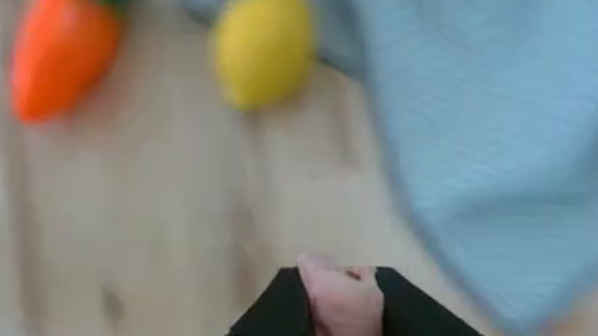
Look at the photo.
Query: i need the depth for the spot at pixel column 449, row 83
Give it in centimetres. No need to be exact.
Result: Along the camera's viewing axis, the spot at pixel column 449, row 83 is 23 centimetres out.
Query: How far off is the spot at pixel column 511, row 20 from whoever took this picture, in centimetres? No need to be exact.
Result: The distance from the camera to the spot at pixel column 511, row 20 is 22 centimetres.
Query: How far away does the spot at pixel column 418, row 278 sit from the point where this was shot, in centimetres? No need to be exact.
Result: The z-distance from the camera to the spot at pixel column 418, row 278 is 23 centimetres.
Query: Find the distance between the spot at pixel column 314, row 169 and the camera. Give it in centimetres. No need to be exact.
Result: From where the picture was taken, the spot at pixel column 314, row 169 is about 25 centimetres away.
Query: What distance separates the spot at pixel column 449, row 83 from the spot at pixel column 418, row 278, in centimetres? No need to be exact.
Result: In the real scene, the spot at pixel column 449, row 83 and the spot at pixel column 418, row 278 are separated by 9 centimetres, point to point.
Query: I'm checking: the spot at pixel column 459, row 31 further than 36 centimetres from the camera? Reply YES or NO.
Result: NO.
